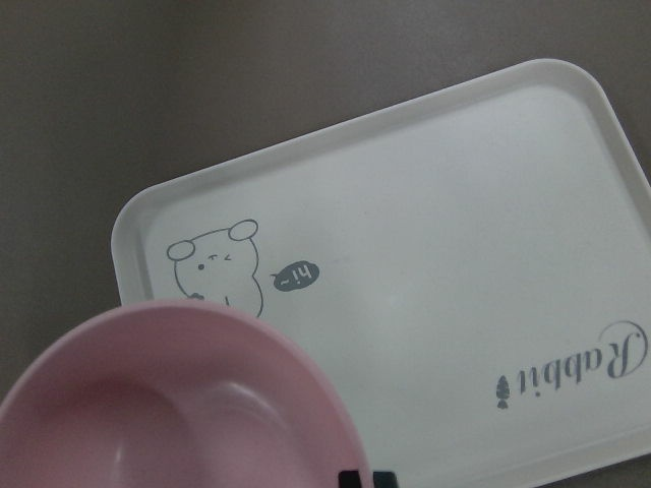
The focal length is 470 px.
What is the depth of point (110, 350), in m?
0.184
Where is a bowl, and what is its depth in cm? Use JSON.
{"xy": [173, 407], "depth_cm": 20.3}
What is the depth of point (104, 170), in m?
0.311
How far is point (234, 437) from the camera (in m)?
0.204
